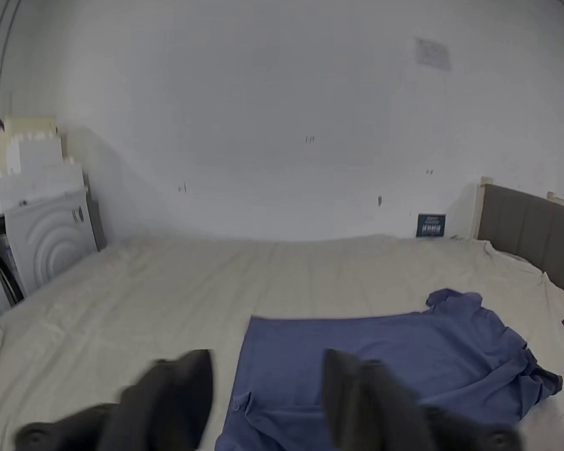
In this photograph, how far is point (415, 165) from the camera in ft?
3.417

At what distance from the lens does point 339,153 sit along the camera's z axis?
1058 millimetres

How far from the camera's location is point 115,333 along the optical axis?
1.445 ft

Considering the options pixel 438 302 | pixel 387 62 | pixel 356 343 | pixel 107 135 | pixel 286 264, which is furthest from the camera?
pixel 107 135

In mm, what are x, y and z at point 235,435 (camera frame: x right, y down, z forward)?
(-62, 301, 250)

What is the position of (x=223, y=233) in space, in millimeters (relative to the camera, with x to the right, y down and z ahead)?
(-297, 38, 1189)

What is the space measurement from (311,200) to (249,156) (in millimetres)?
356

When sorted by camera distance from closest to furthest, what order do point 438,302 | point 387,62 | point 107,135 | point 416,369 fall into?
point 416,369 < point 438,302 < point 387,62 < point 107,135

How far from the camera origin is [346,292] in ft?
2.073

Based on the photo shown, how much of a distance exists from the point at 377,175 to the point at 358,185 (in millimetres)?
103

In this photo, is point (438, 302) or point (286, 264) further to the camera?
point (286, 264)

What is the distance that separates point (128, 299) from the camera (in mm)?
584

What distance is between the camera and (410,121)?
98.8 centimetres

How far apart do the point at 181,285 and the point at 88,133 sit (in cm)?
121.9

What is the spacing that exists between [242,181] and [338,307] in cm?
76.5

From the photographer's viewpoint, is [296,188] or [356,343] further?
[296,188]

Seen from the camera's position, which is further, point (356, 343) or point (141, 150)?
point (141, 150)

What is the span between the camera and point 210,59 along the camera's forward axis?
96.4cm

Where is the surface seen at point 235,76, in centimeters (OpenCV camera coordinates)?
(-20.9, -71.3, 98.6)

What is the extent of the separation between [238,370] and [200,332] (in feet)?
0.473

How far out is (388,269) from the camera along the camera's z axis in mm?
756

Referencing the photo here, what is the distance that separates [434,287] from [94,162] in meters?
1.760

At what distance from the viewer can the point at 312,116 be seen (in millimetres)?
1022
